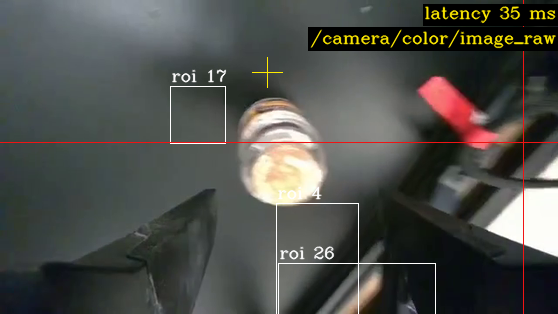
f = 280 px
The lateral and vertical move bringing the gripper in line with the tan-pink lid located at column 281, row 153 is 0.9 centimetres left and 1.5 centimetres up.
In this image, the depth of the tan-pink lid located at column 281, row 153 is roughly 11.7 centimetres.
